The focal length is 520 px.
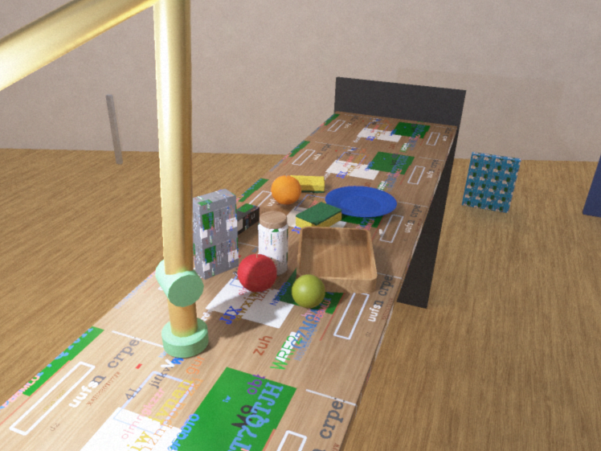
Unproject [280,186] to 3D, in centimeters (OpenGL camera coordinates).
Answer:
(-5.6, 10.7, -140.3)

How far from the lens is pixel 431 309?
101.07 inches

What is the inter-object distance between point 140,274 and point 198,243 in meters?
1.819

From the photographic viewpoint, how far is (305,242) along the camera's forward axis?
4.134ft

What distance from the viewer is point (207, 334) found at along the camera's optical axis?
0.924m

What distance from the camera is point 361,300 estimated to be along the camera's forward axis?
1064mm

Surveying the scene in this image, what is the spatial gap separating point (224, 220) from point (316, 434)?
488 mm

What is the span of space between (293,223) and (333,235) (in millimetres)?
129

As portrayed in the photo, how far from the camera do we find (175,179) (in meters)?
0.762

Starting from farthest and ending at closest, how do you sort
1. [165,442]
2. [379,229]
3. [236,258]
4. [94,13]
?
[379,229], [236,258], [165,442], [94,13]

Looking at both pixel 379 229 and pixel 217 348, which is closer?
pixel 217 348

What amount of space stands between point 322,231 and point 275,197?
0.219 metres

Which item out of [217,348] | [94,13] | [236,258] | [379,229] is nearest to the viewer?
[94,13]

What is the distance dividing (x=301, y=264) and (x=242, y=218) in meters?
0.213

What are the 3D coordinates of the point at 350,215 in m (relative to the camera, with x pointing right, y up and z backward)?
(0.133, 0.028, -1.363)

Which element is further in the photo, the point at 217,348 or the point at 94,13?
the point at 217,348

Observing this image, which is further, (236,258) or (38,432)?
(236,258)

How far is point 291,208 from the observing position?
1427 millimetres

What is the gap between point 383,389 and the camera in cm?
208.9

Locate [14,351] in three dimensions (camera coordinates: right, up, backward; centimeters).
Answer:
(-124.1, -54.8, -222.2)

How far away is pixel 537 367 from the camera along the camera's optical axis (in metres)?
2.224

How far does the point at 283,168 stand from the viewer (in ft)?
5.518

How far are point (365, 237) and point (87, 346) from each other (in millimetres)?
668
